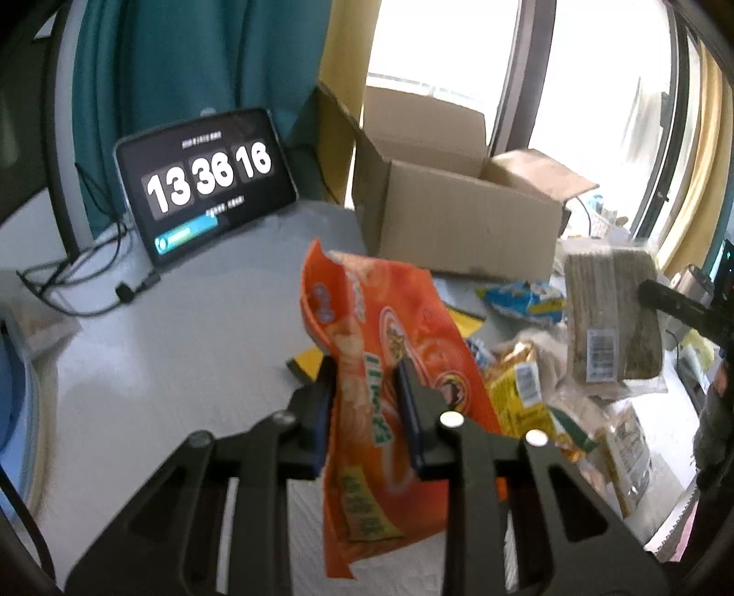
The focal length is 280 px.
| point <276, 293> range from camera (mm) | 280 |
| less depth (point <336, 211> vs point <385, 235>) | point <385, 235> |
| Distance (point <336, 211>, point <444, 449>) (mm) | 433 |
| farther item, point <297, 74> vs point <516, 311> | point <297, 74> |
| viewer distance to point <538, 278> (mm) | 342 |
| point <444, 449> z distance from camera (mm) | 69 |
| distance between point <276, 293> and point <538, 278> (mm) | 340 |
